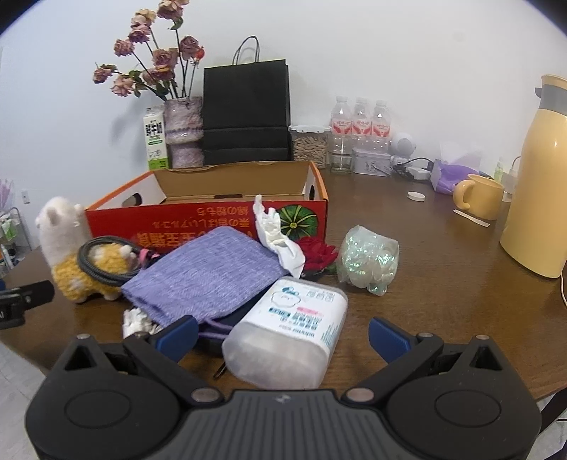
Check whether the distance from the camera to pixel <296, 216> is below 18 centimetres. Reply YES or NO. NO.
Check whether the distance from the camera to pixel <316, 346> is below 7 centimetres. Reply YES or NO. NO.
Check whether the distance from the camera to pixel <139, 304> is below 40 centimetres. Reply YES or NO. YES.
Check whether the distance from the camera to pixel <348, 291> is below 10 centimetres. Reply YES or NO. NO.
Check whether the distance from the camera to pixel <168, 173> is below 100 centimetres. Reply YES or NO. YES.
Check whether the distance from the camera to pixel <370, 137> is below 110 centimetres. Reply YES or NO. YES.
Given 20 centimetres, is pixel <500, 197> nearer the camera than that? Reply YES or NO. NO.
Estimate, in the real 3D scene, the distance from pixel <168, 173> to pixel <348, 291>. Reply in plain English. I get 42.4 centimetres.
